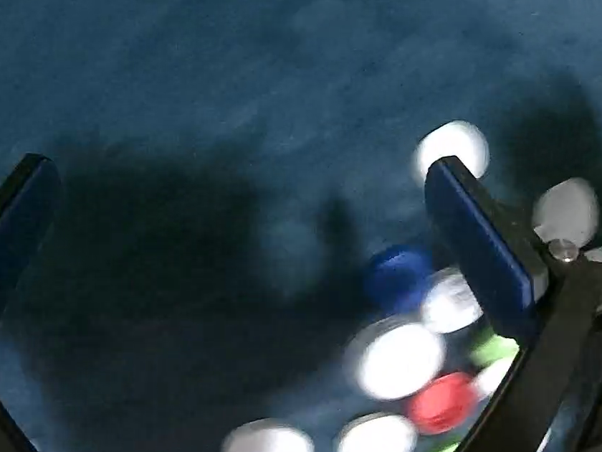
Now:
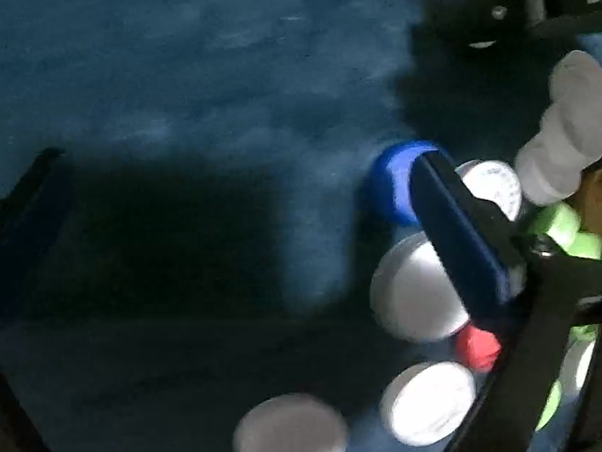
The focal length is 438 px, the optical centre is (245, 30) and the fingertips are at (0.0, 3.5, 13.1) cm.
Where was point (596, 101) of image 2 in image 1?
[580, 224]
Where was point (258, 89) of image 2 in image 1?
[295, 186]
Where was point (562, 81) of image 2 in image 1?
[553, 204]
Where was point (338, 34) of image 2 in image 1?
[369, 146]
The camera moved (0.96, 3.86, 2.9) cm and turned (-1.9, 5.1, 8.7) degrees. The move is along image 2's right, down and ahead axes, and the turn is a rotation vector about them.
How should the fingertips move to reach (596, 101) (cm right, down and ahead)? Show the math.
Match in image 1: (580, 224)
Lens distortion: too large to triangulate
Depth: about 15.3 cm
Right of the camera: about 16.3 cm
Down from the camera: about 3.3 cm
From the fingertips = (right, down, depth) - fingertips = (16.3, 3.3, 15.3) - (0.0, 3.5, 13.1) = (16.3, -0.2, 2.2) cm
Is that point where the fingertips would close? no
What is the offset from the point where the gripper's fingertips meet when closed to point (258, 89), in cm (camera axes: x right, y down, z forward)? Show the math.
Match in image 1: (295, 186)
Lens distortion: too large to triangulate
Depth: about 15.5 cm
Right of the camera = (x - centre x) * depth / focal length = (258 - 245) * 15.5 / 438 = 0.5 cm
Down from the camera = (y - centre y) * depth / focal length = (89 - 30) * 15.5 / 438 = 2.1 cm
From the fingertips = (right, down, depth) - fingertips = (0.5, 2.1, 15.5) - (0.0, 3.5, 13.1) = (0.5, -1.4, 2.4) cm
Is that point where the fingertips would close? no
